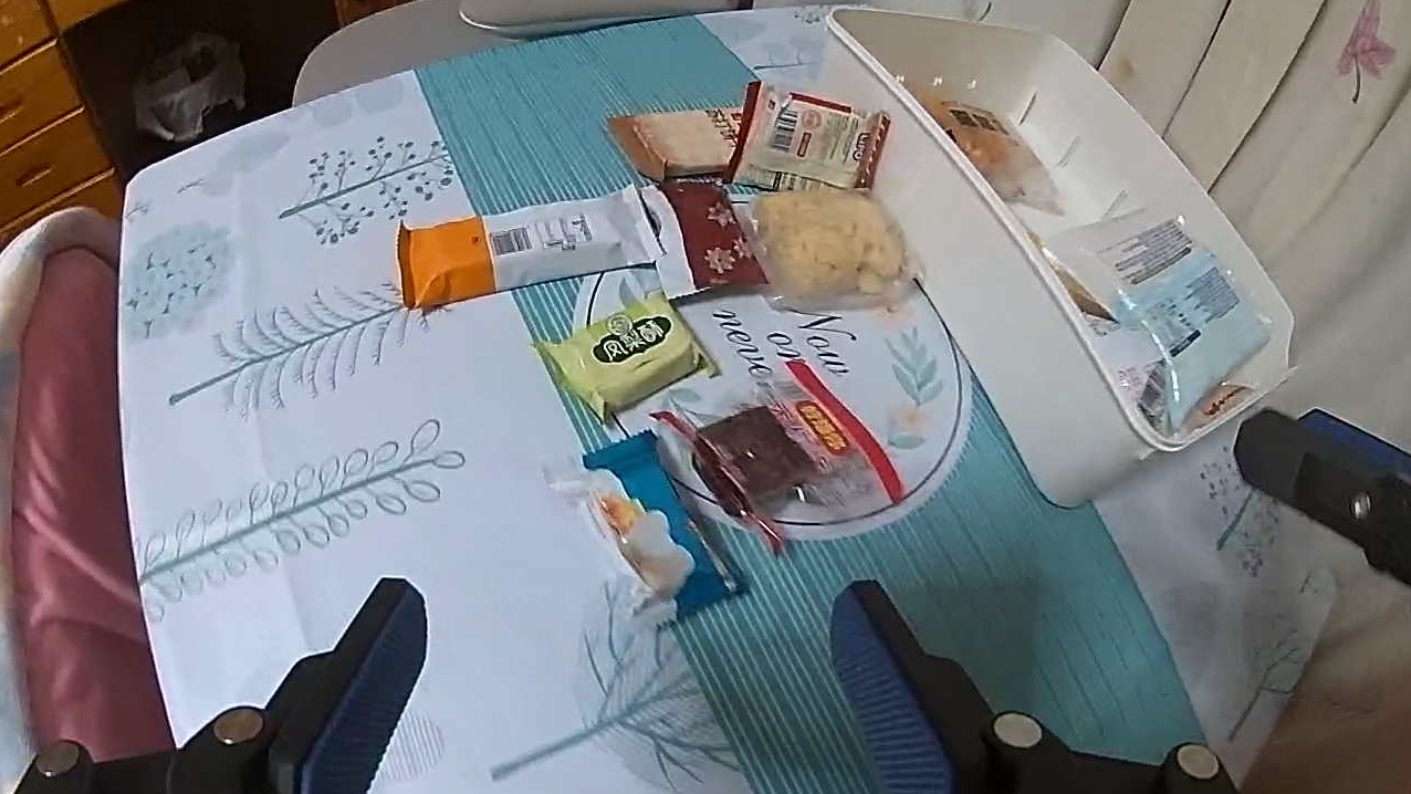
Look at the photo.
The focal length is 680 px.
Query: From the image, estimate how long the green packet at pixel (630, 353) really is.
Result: approximately 6.3cm
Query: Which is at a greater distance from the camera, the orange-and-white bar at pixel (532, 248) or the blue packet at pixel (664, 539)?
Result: the orange-and-white bar
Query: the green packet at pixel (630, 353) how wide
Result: approximately 4.2cm
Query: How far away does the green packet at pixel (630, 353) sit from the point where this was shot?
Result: approximately 29.9cm
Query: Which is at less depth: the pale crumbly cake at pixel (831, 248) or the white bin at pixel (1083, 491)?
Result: the white bin
